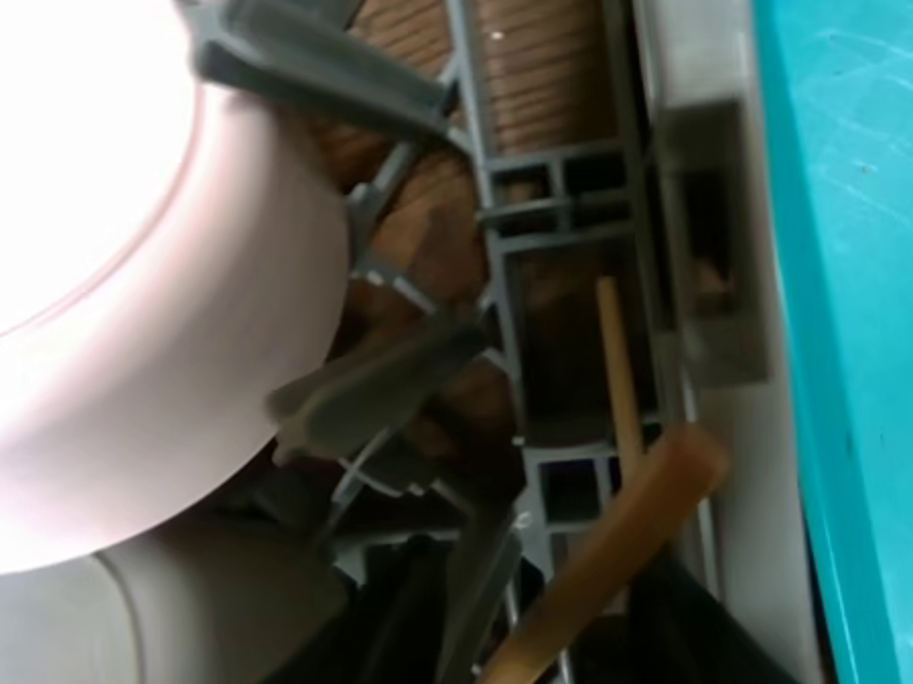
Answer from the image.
fingertip distance (the brown chopstick located at (621, 384)): 7 centimeters
L/R offset from the fingertips to the pale rounded dish located at (72, 628): 8 centimeters left
the pinkish bowl located at (72, 252) side relative to gripper (left/right): left
forward TCP travel left to the pale rounded dish located at (72, 628): 1 centimeter
